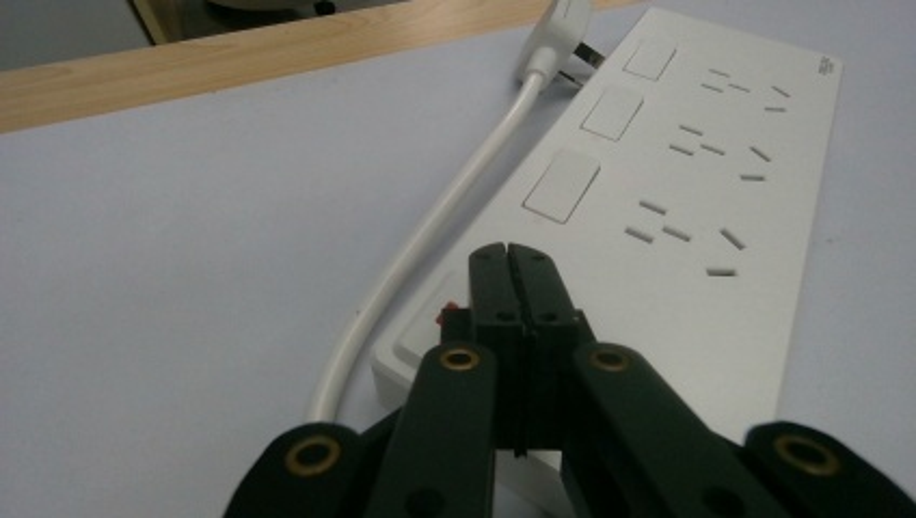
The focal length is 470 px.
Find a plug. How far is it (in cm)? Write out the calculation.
Position in the image: (560, 26)
Edge pixels: (537, 28), (571, 50)
Span in pixels = √((571 - 537)² + (50 - 28)²) = 40 px
Physical span ≈ 1.7 cm
Distance from the camera = focal length × physical span / span in pixels = 470 × 1.7 / 40 = 20.0 cm
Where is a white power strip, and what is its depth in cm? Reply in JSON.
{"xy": [659, 193], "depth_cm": 14.3}
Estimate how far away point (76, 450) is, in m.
0.117
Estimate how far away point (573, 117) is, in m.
0.164
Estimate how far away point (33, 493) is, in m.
0.112
